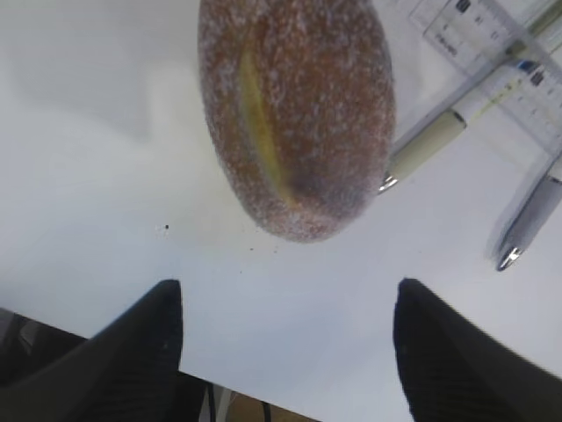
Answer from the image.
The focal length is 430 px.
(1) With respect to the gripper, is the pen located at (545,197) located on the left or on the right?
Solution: right
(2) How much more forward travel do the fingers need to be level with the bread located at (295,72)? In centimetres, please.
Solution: 2.3
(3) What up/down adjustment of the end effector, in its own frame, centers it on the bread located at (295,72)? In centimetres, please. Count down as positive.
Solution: -6.2
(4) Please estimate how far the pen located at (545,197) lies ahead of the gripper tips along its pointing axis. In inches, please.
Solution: 4.2
